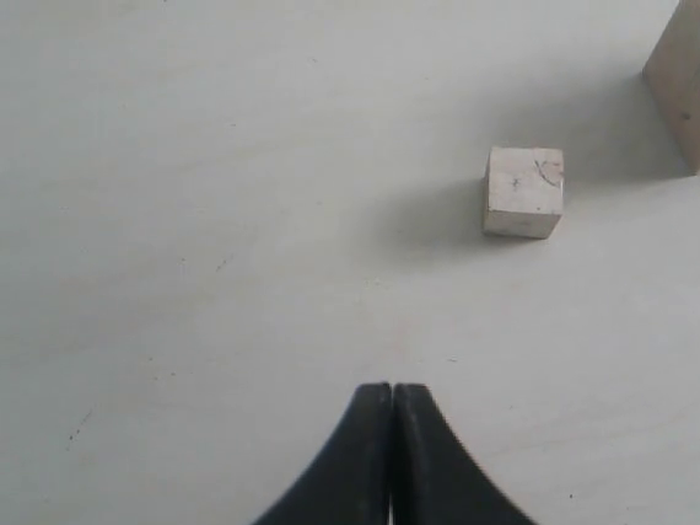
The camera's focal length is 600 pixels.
1. Does a 3.6 inches opening suffice to grasp the smallest cube across its width?
yep
2. At what distance from the camera does the smallest cube appear in inches? A rough figure will do.
13 inches
